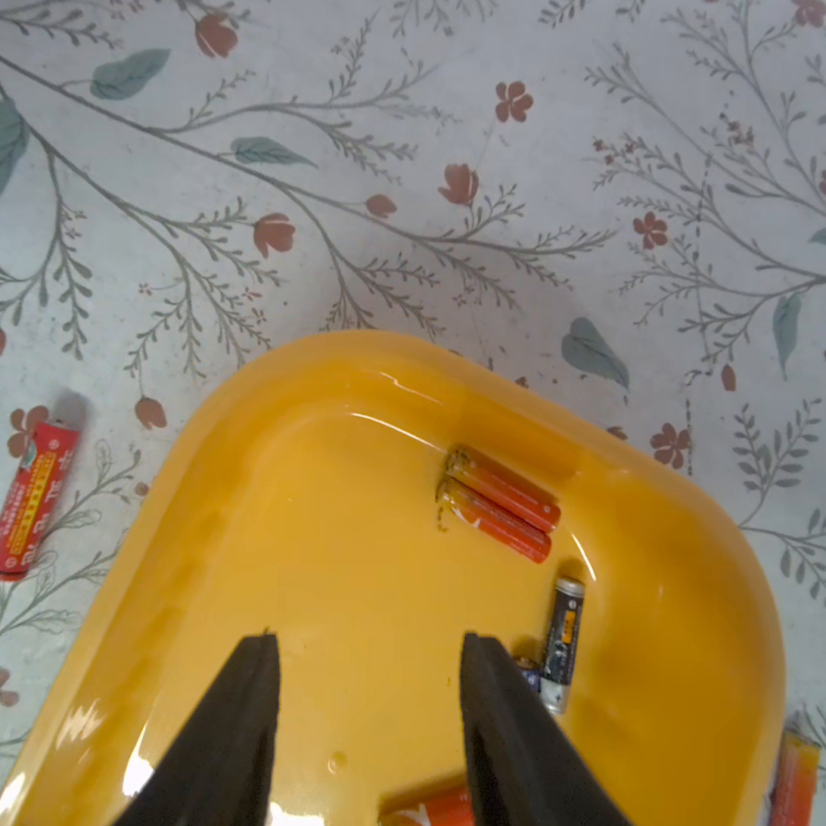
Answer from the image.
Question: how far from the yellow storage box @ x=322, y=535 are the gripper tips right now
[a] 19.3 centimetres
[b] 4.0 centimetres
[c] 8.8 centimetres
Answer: [c] 8.8 centimetres

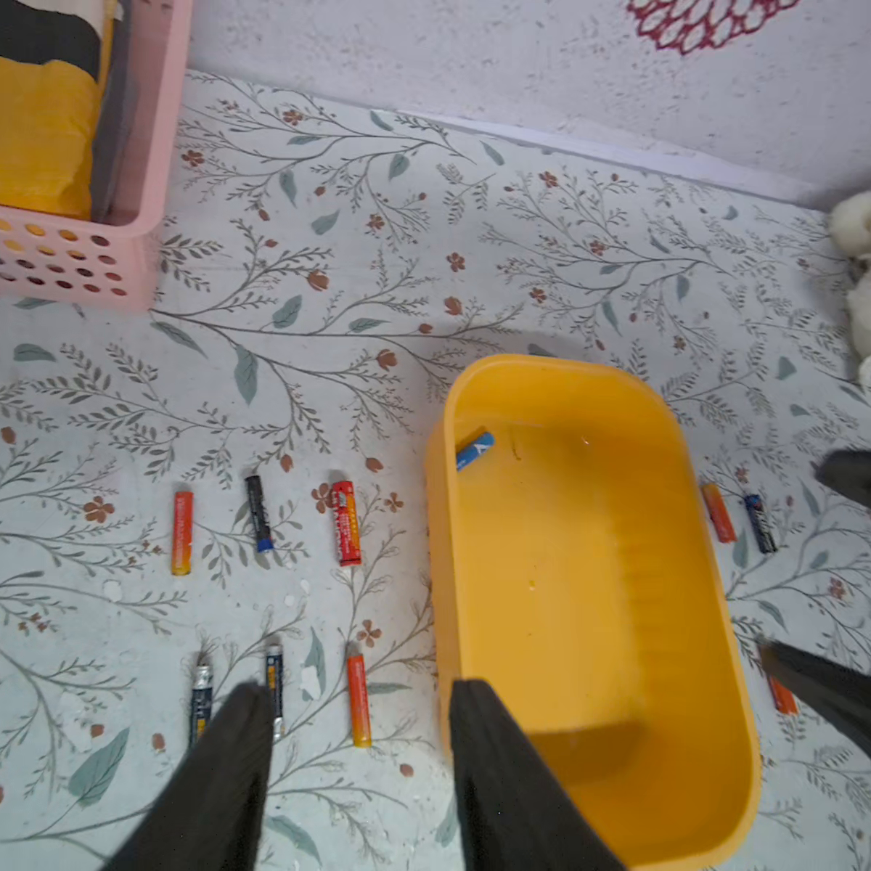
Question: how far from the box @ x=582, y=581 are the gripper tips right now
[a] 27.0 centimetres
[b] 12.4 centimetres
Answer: [a] 27.0 centimetres

